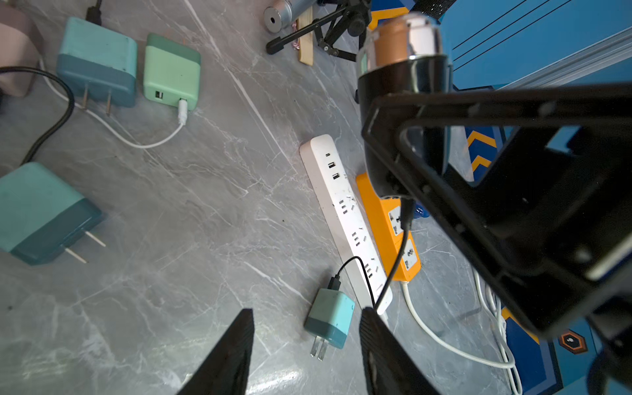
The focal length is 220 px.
The hand-frame displacement from the fingertips to the teal charger at [47, 214] is sixteen centimetres left, two centimetres up and five centimetres forward.
The pale green adapter at [172, 62] appears at a camera distance of nineteen centimetres.
Aligning the TCP with the pale green adapter at [172, 62] requires a shift to the left.
